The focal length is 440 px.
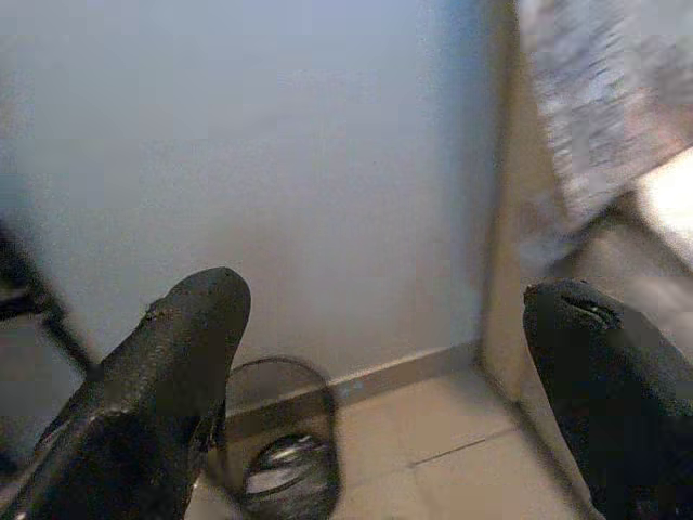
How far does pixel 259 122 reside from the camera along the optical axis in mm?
619

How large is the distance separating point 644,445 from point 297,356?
0.840m

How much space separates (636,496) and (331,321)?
2.602 ft

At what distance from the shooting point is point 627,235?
55.7cm

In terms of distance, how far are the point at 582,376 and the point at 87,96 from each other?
0.631m

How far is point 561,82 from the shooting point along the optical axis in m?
0.499

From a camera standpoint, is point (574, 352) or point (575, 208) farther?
point (575, 208)

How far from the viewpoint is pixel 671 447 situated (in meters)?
0.060

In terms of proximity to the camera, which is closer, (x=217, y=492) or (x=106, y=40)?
(x=106, y=40)

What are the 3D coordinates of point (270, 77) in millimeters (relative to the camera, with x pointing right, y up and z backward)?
(-105, 251, -587)

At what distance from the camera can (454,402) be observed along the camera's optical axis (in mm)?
988

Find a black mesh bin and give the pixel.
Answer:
(284, 454)

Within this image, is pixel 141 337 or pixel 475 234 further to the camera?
pixel 475 234

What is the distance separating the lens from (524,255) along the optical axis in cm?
67.9

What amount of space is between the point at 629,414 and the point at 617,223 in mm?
593

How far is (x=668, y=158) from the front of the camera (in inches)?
22.69

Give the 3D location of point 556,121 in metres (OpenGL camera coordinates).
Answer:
(0.242, 0.168, -0.513)

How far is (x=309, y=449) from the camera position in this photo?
883 millimetres
